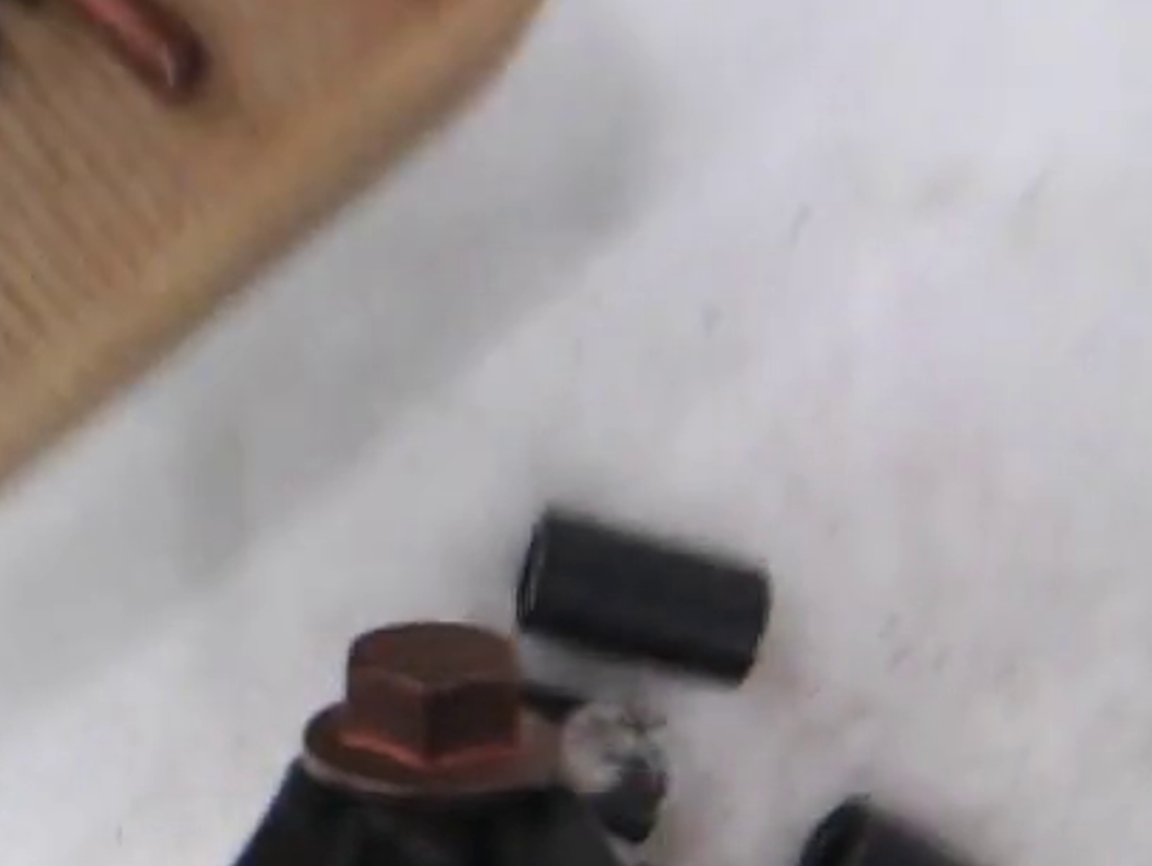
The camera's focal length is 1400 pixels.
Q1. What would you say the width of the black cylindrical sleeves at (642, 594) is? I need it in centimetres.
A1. 2.2cm.

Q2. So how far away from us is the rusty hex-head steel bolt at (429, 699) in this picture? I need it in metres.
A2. 0.102m.

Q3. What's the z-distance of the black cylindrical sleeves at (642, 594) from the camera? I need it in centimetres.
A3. 22.2cm.

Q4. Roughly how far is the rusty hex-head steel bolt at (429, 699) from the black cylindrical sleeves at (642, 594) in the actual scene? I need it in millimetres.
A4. 126mm.

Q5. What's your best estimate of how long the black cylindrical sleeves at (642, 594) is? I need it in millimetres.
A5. 39mm.

